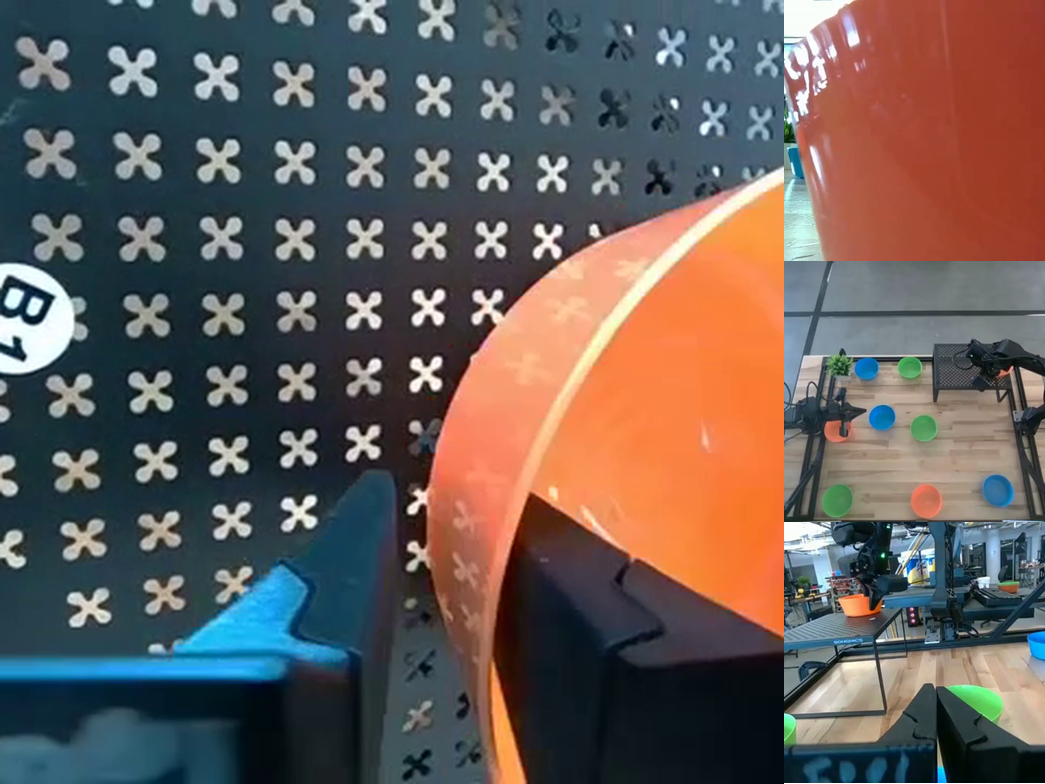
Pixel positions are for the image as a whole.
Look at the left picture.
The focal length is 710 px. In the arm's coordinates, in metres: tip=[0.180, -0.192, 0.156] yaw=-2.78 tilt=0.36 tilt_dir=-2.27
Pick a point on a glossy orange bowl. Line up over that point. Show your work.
Glossy orange bowl: pixel (752, 455)
Going straight down, the gripper lands at: (449, 509)
Error right in the picture ~ 0.072 m
Error up in the picture ~ -0.002 m
Picture right, in the arm's axes = (cos(yaw), sin(yaw)) = (cos(-2.78), sin(-2.78)) = (-0.935, -0.354)
Picture up, in the arm's axes = (-sin(yaw), cos(yaw)) = (0.354, -0.935)
Move = error right * picture right + error up * picture up = 0.072 * (-0.935, -0.354) + (-0.002) * (0.354, -0.935) = (-0.068, -0.024) m
Target = tip + move = (0.180, -0.192) + (-0.068, -0.024) = (0.112, -0.216) m
Length of the move = sqrt((-0.068)**2 + (-0.024)**2) = 0.072 m
Lined up already (within 0.02 m)? 0.072 >= 0.02, so no
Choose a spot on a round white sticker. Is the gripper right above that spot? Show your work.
Round white sticker: pixel (7, 316)
Going straight down, the gripper lands at: (449, 509)
Error right in the picture ~ -0.061 m
Error up in the picture ~ 0.030 m
Picture right, in the arm's axes = (cos(yaw), sin(yaw)) = (cos(-2.78), sin(-2.78)) = (-0.935, -0.354)
Picture up, in the arm's axes = (-sin(yaw), cos(yaw)) = (0.354, -0.935)
Move = error right * picture right + error up * picture up = -0.061 * (-0.935, -0.354) + 0.030 * (0.354, -0.935) = (0.068, -0.006) m
Target = tip + move = (0.180, -0.192) + (0.068, -0.006) = (0.248, -0.198) m
Length of the move = sqrt(0.068**2 + (-0.006)**2) = 0.068 m
Lined up (within 0.02 m)? 0.068 >= 0.02, so no
